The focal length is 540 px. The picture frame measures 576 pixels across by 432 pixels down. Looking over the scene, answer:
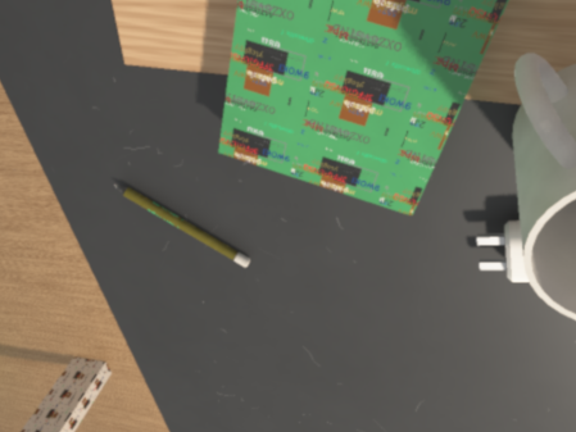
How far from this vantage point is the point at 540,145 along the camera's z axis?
256 millimetres

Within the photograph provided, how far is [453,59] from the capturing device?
0.912 ft

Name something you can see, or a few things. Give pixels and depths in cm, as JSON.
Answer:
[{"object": "book", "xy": [368, 28], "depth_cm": 28.0}, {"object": "pen", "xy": [184, 226], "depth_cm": 43.6}]

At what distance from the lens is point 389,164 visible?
32.7cm

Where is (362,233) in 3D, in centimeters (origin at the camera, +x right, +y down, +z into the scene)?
(5.5, 1.3, 39.9)

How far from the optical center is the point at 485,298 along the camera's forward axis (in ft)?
1.325

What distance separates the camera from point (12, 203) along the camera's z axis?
1452 mm

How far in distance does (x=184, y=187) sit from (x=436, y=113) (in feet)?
0.677

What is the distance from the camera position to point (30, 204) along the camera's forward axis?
1.434 metres

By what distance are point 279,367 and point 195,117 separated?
270mm

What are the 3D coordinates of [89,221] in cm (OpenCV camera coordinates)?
(-17.5, 0.4, 47.6)

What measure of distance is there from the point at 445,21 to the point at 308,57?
0.244 ft

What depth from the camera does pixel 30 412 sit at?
2248 millimetres

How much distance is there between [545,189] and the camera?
0.230 m
